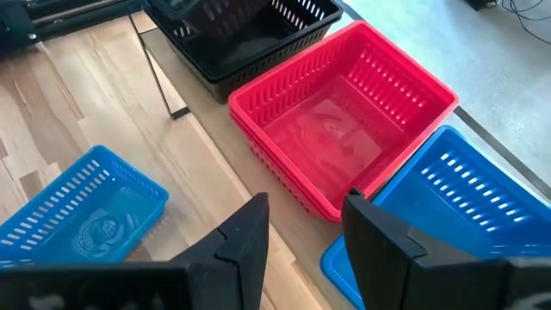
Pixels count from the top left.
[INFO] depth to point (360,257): 86 mm
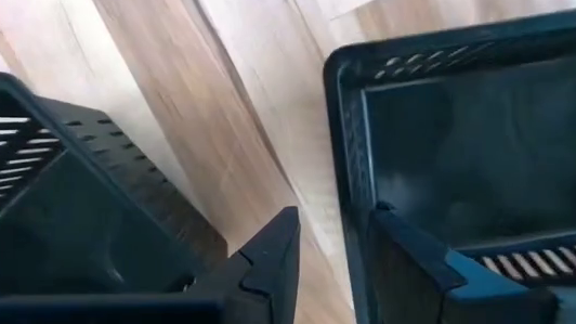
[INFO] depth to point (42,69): 162 mm
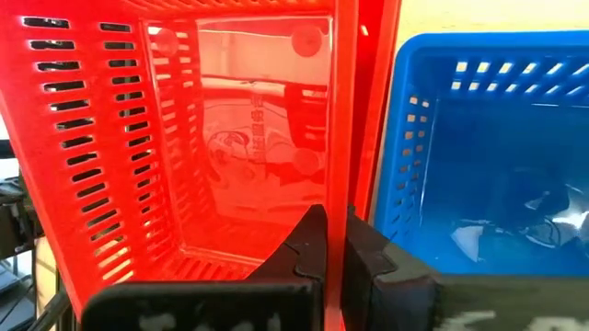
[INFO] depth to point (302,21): 149 mm
